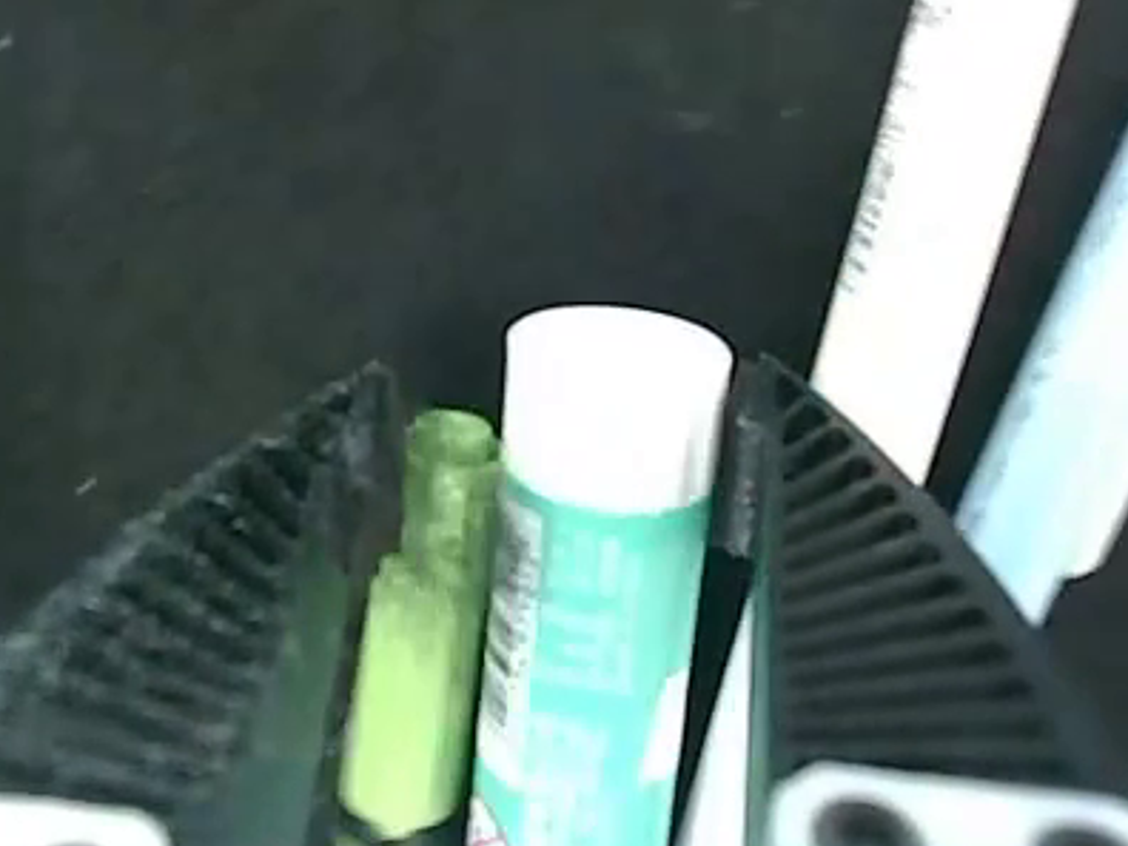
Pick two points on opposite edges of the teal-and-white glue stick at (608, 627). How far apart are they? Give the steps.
Physical size ~ 1.9 cm
Endpoints: (487, 618), (695, 635)
Size in the image = sqrt((695 - 487)**2 + (635 - 618)**2) = 209 px
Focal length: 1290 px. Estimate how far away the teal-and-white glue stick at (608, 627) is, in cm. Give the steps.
Depth = focal length * physical size / size in the image = 1290 * 1.9 / 209 = 11.7 cm
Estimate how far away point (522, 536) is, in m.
0.116
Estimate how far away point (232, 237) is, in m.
0.127
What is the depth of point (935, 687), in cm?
8.9
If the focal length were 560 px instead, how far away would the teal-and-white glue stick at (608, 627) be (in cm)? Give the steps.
Depth = focal length * physical size / size in the image = 560 * 1.9 / 209 = 5.1 cm
